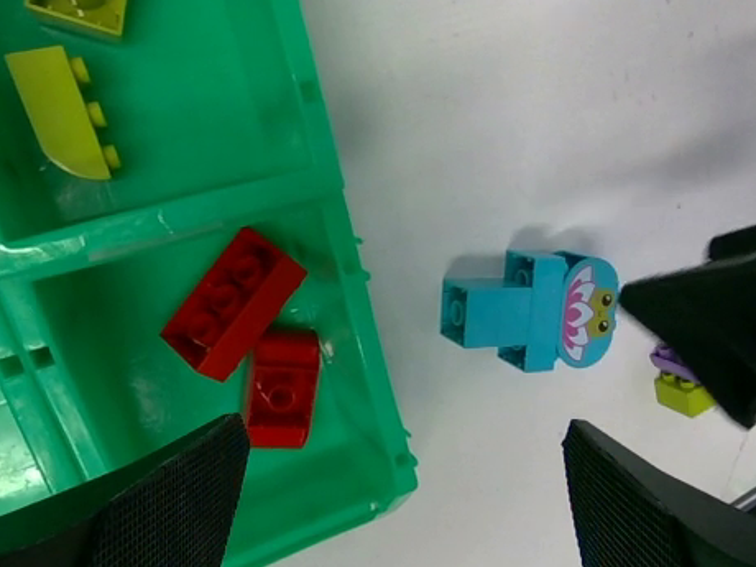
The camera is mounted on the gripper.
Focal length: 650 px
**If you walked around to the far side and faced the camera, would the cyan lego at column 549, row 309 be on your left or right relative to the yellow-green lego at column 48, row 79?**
left

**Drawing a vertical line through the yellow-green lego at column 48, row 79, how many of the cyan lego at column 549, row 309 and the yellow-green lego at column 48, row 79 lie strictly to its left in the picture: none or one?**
none

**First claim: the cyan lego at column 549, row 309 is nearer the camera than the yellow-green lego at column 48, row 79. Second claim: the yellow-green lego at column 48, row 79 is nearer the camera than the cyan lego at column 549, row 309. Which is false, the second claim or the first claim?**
the first claim

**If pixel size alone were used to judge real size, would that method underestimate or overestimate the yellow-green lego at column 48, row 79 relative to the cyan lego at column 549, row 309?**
overestimate

